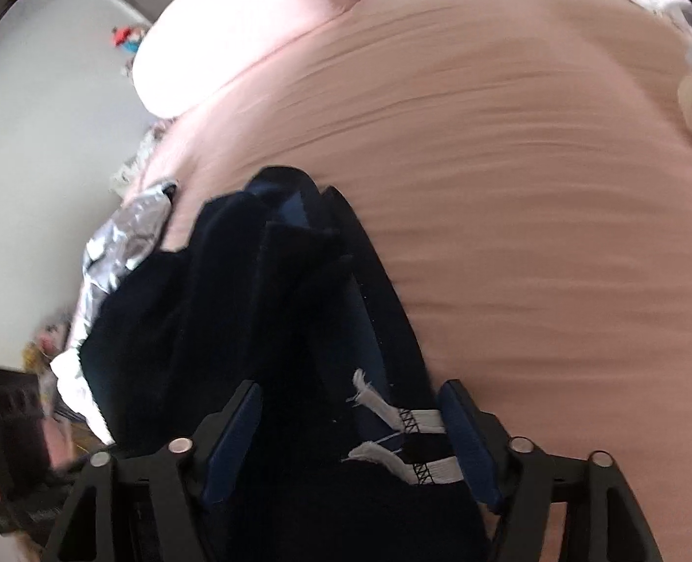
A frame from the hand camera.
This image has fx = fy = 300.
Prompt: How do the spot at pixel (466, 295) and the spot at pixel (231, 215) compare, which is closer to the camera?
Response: The spot at pixel (466, 295).

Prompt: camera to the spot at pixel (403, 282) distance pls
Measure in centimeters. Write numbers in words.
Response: Seventeen centimetres.

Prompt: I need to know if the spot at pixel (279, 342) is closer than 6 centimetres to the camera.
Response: No.

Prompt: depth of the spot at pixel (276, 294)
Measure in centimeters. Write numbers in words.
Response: Fifteen centimetres.

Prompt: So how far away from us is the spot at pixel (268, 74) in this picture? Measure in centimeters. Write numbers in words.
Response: Fifty-five centimetres.

